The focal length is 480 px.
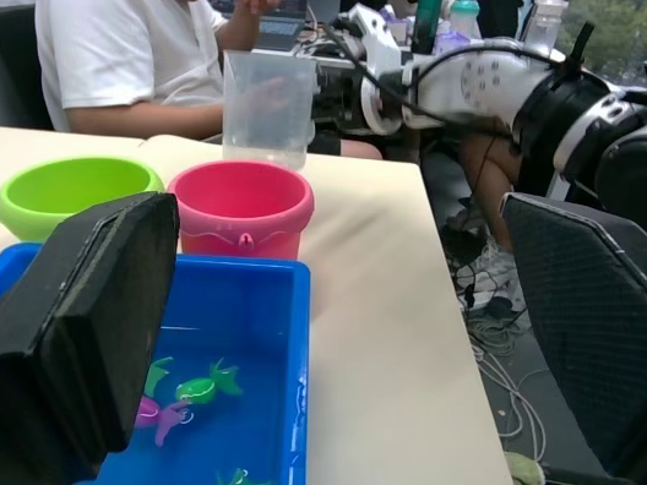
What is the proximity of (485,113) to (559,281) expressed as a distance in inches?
13.77

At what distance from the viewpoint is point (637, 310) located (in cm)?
6.4

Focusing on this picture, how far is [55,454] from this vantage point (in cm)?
6.2

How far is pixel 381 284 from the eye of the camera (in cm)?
42.9

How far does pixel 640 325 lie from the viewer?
0.208 ft

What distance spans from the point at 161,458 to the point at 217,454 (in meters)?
0.029

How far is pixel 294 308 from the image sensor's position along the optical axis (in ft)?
0.861

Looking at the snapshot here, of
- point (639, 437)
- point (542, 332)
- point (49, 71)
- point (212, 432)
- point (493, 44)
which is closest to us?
point (639, 437)

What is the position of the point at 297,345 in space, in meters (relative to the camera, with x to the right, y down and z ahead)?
(-0.014, 0.051, 0.241)

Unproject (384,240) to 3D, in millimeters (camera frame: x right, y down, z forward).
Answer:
(60, -2, 487)

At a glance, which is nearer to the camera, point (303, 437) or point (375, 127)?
point (303, 437)

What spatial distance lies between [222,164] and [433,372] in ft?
0.781

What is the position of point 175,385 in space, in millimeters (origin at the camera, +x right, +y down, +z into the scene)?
(-89, 86, 288)

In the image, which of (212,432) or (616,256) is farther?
(212,432)

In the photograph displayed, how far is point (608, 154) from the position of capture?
305 mm

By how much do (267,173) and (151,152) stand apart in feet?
1.039

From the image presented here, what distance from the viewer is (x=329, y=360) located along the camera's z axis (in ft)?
1.134

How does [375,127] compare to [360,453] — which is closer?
[360,453]

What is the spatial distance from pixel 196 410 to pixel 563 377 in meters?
0.237

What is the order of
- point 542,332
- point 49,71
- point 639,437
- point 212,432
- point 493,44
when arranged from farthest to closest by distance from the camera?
point 49,71
point 493,44
point 212,432
point 542,332
point 639,437

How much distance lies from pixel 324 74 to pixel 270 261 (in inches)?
8.68

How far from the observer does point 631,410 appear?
6.6cm

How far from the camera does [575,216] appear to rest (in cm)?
7.8
